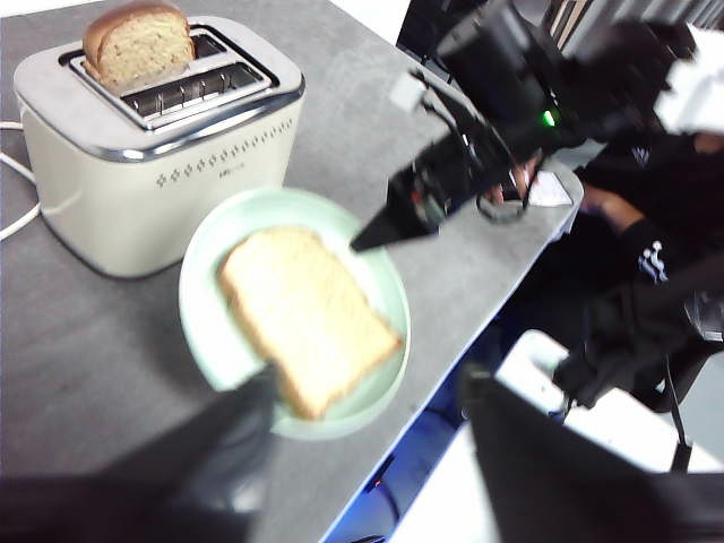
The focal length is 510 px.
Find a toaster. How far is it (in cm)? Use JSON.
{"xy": [148, 170], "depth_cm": 41.7}
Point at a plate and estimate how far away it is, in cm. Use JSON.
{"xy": [213, 285], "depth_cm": 42.1}
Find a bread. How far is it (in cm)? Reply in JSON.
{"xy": [307, 318], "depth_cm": 42.5}
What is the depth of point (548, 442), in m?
0.09
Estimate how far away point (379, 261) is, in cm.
47.9
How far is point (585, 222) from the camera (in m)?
1.04
